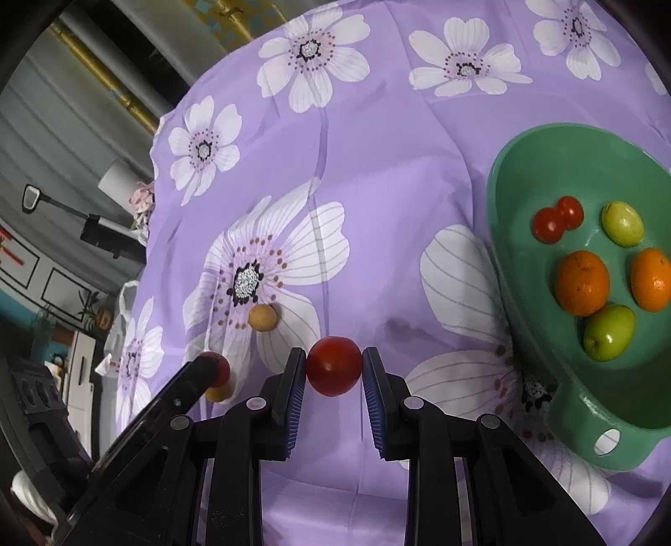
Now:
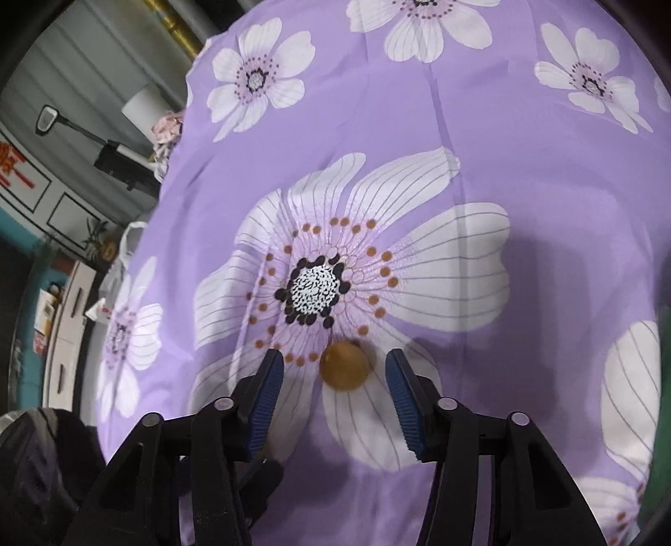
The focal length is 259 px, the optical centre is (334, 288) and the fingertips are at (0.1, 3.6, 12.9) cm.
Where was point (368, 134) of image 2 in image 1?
[276, 179]
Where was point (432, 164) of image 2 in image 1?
[301, 190]
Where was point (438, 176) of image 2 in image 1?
[302, 198]
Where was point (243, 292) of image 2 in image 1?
[208, 295]
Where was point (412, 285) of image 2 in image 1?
[294, 264]
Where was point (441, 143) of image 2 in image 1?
[314, 173]
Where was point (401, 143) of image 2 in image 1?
[293, 180]
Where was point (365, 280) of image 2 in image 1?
[270, 269]
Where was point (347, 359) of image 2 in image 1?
[265, 315]
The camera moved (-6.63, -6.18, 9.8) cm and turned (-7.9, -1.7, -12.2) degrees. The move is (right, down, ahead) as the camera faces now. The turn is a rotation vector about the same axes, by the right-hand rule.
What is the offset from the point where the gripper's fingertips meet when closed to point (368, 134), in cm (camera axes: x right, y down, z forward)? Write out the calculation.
Same point in image 1: (276, 179)
Lens distortion: too large to triangulate
Depth by eye ≈ 21.7 cm
Right of the camera ≈ 3.3 cm
Down from the camera ≈ -14.8 cm
From the fingertips = (right, down, depth) − fingertips = (3.3, -14.8, 21.7) − (0.1, 3.6, 12.9) = (3.2, -18.4, 8.8) cm
Would closing now pinch that exact spot? no
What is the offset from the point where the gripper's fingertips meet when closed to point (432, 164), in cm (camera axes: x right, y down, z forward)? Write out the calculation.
Same point in image 1: (301, 190)
Lens distortion: too large to triangulate
Depth by eye ≈ 14.9 cm
Right of the camera ≈ 6.5 cm
Down from the camera ≈ -8.2 cm
From the fingertips = (right, down, depth) − fingertips = (6.5, -8.2, 14.9) − (0.1, 3.6, 12.9) = (6.4, -11.8, 2.0) cm
Would closing now pinch that exact spot? no
